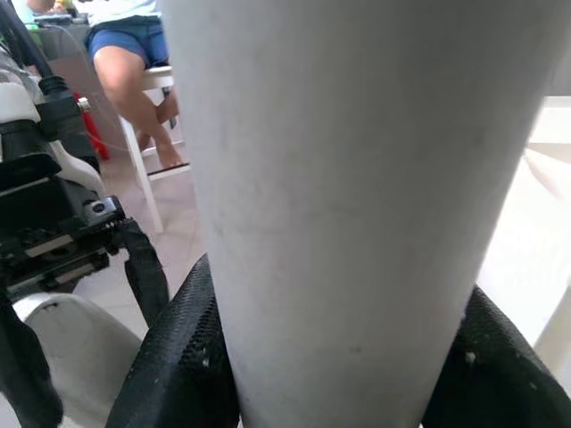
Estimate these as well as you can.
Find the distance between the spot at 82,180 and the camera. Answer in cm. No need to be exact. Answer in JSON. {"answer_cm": 17}
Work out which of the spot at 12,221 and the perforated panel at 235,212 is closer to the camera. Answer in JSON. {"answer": null}
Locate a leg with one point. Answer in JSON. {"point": [357, 178]}
